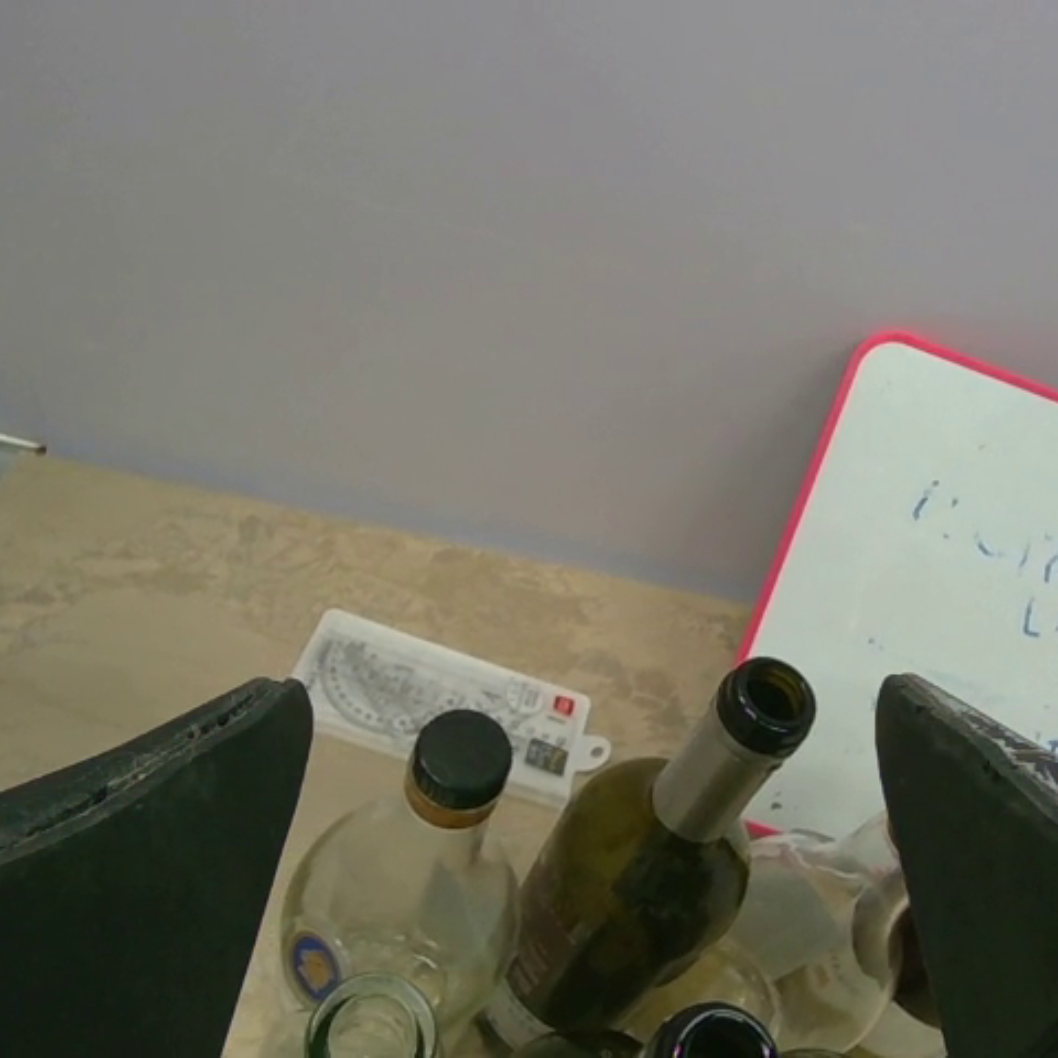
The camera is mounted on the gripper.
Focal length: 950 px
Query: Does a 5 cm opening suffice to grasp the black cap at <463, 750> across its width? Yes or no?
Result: Yes
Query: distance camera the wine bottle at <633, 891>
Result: 32.0 cm
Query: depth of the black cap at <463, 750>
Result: 27.1 cm
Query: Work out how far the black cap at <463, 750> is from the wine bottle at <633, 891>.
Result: 9.1 cm
